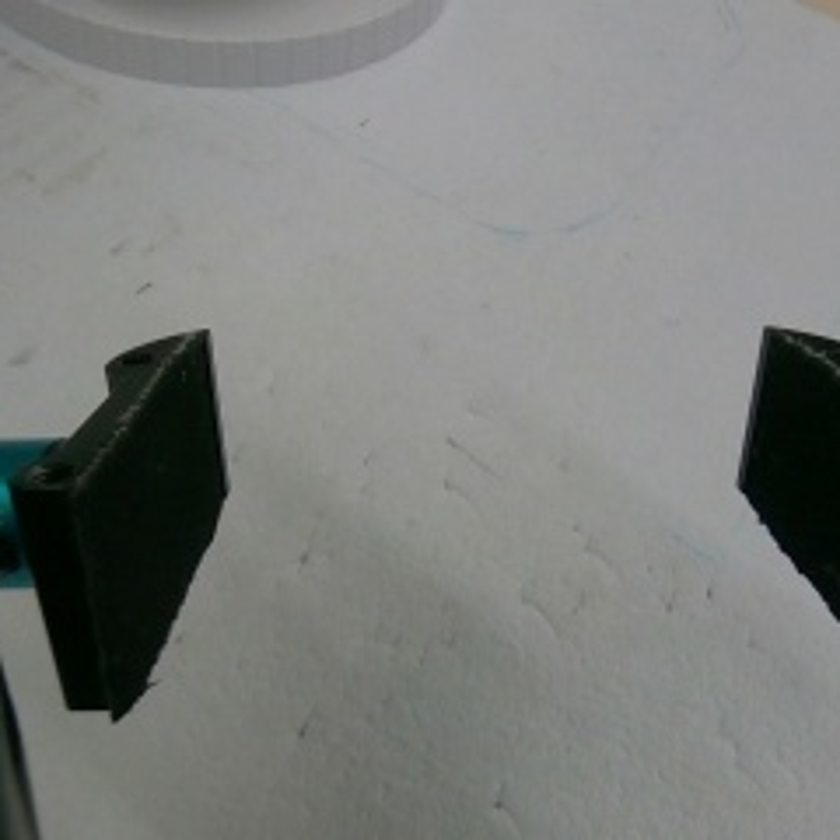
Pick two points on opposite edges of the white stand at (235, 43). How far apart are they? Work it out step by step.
True size: about 11.1 cm
Edges: (43, 43), (407, 43)
Apparent size = 407 - 43 = 364 px
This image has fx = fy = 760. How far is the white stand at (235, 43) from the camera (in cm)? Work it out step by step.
Depth = focal length * true size / apparent size = 760 * 11.1 / 364 = 23.2 cm
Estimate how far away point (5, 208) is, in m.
0.192
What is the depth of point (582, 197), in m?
0.225
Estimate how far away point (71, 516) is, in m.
0.070
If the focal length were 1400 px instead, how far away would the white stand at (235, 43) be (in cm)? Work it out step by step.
Depth = focal length * true size / apparent size = 1400 * 11.1 / 364 = 42.7 cm
